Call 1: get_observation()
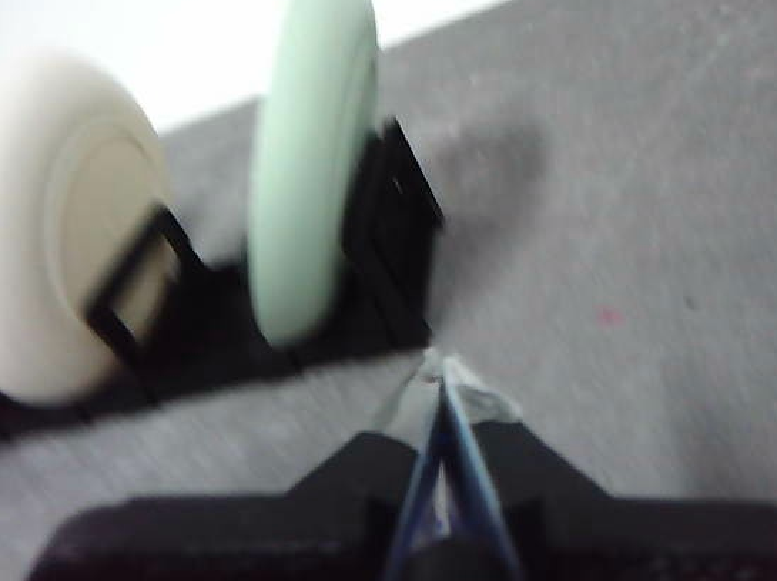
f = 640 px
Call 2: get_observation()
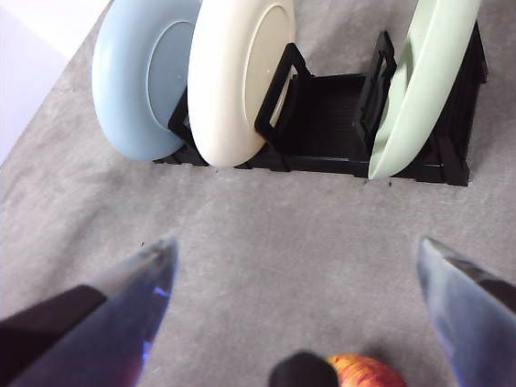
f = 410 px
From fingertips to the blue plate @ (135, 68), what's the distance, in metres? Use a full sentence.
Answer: Measured at the fingertips, my distance to the blue plate @ (135, 68) is 0.325 meters.
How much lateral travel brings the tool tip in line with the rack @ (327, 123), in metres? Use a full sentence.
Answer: The arm's lateral step to align the jaws with the rack @ (327, 123) is 0.033 meters right.
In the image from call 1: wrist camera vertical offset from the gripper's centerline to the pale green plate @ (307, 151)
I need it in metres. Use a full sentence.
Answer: In the gripper's frame, the pale green plate @ (307, 151) sits relative to its pointing line, up or down, at 0.016 meters up.
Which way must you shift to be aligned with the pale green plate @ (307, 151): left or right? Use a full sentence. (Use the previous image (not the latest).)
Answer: The pale green plate @ (307, 151) is positioned to the gripper's left.
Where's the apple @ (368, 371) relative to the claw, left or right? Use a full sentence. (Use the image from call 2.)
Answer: Aligning the TCP with the apple @ (368, 371) requires a shift to the right.
